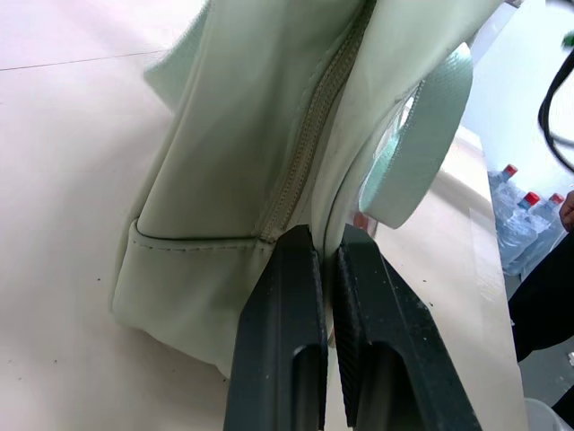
**Question:** between the point at x=152, y=397 and the point at x=465, y=176 which is further from camera
**Answer:** the point at x=465, y=176

**Question:** how far is the point at x=152, y=397 from the point at x=50, y=367 in real life
**Answer:** about 3.5 cm

**Question:** What's the camera depth reading for the point at x=244, y=212?
**Answer:** about 10.2 cm

**Question:** Between the point at x=63, y=360 and the point at x=75, y=94, what's the distance?
**Answer:** about 18.1 cm

**Question:** Let me know the depth of the point at x=75, y=94.
**Answer:** about 22.8 cm

**Question:** distance camera the point at x=544, y=276
**Answer:** about 82.0 cm

**Question:** Estimate the camera's range to the point at x=63, y=360.
**Answer:** about 11.8 cm

